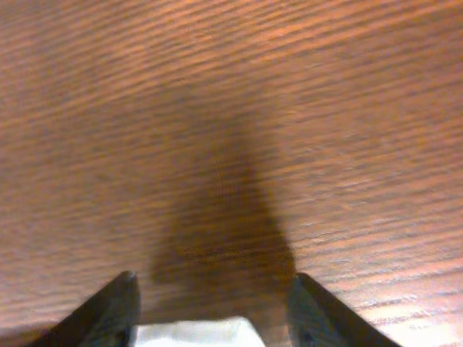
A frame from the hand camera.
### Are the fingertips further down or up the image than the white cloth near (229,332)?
up

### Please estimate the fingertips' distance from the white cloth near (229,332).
18 mm

